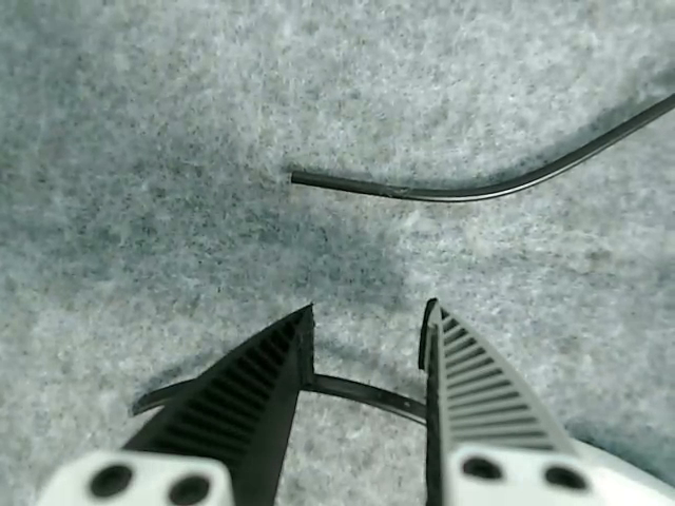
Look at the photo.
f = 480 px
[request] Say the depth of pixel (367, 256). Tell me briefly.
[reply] Close to 13.4 centimeters.
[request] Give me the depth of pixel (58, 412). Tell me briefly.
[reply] It's roughly 14.2 centimeters from the lens.
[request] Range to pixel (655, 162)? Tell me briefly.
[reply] Roughly 12.9 centimeters from the viewpoint.
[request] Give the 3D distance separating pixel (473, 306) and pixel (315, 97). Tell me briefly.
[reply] Looks like 7.2 centimeters.
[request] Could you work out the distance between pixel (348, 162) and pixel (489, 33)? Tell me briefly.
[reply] 4.9 centimeters
